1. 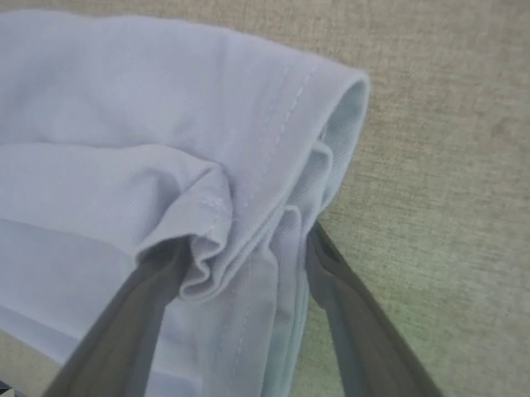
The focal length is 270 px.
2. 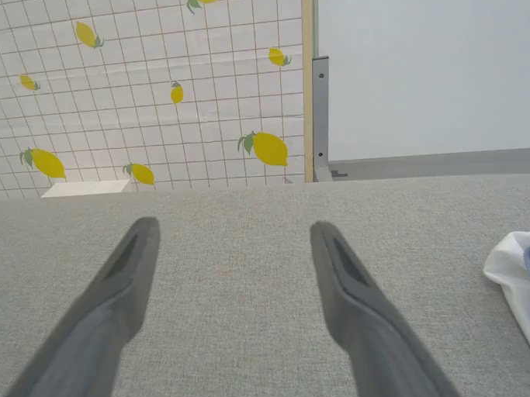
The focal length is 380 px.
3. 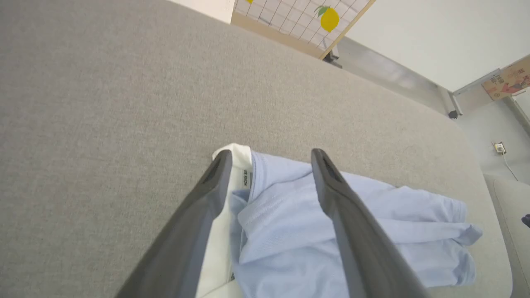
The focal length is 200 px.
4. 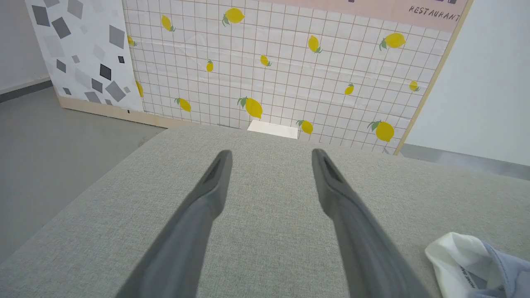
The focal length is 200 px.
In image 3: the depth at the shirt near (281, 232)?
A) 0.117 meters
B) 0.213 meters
B) 0.213 meters

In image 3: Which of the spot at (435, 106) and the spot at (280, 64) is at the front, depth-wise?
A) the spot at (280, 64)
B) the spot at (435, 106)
A) the spot at (280, 64)

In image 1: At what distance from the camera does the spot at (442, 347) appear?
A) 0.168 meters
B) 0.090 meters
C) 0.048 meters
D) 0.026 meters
B) 0.090 meters

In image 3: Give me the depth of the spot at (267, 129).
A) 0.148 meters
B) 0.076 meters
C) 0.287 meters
C) 0.287 meters

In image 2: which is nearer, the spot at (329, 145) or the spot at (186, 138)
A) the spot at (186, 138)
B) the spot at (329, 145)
A) the spot at (186, 138)

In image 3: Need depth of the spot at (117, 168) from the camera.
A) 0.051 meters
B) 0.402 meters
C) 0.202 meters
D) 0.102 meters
C) 0.202 meters

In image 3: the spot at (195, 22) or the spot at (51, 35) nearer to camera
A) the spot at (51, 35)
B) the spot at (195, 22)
A) the spot at (51, 35)

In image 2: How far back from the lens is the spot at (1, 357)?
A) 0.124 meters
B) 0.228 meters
B) 0.228 meters

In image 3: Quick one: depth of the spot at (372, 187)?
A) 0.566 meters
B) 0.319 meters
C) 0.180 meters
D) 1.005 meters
B) 0.319 meters

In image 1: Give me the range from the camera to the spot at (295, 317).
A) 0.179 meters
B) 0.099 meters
B) 0.099 meters

